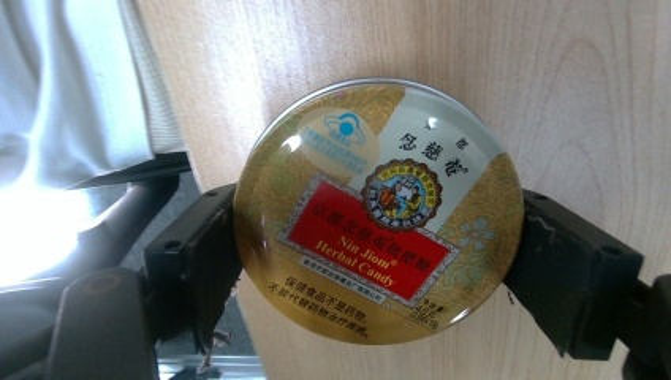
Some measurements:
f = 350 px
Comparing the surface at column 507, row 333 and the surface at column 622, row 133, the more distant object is the surface at column 507, row 333.
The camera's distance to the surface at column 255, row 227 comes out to 0.082 meters.
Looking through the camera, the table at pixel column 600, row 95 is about 0.102 meters away.
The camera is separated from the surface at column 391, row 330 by 0.087 meters.
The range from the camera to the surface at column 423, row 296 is 0.084 meters.
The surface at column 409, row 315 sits 0.085 meters from the camera.
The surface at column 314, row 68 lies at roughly 0.108 meters from the camera.
